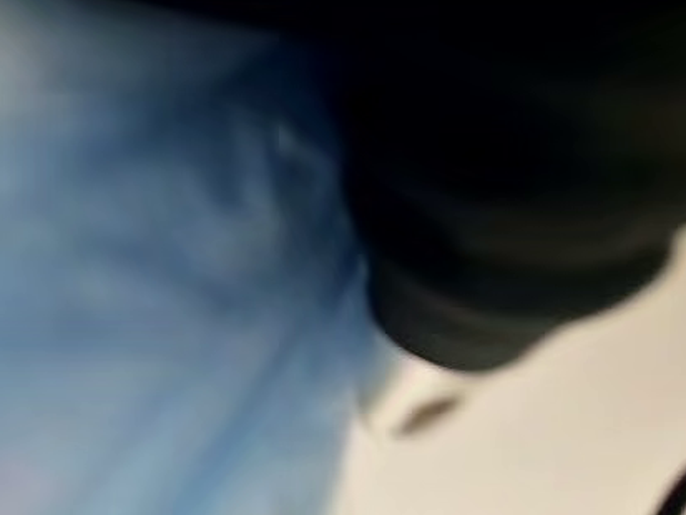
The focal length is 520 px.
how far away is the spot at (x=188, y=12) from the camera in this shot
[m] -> 0.069
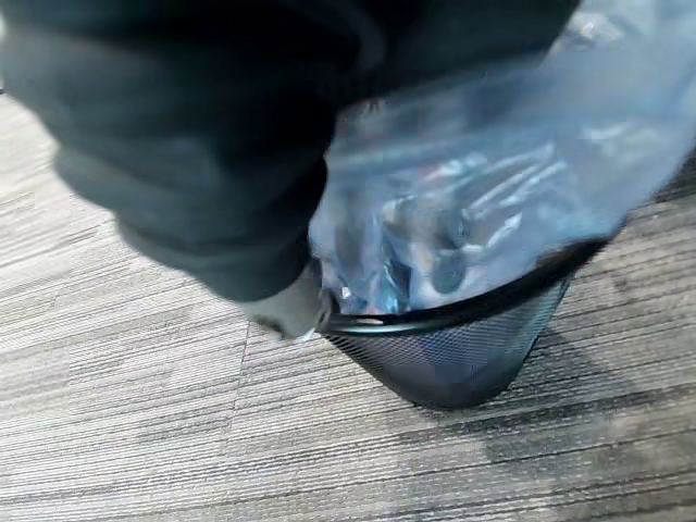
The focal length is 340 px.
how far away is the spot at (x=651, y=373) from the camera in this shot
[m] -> 0.286
